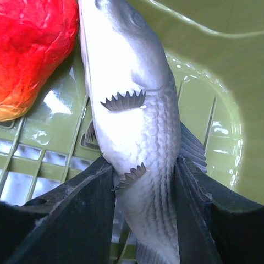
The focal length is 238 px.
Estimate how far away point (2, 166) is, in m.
0.14
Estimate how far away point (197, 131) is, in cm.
18.2
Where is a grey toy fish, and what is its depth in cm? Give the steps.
Position in the image: (138, 110)
Edge pixels: (98, 143), (178, 111)
Size in pixels = √((178 − 98)² + (143 − 111)²) = 86 px
Physical size ≈ 4.4 cm
Distance = focal length × physical size ÷ size in pixels = 238 × 4.4 ÷ 86 = 12.2 cm
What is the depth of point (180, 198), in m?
0.10
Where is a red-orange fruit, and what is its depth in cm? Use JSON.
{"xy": [7, 49], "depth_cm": 10.6}
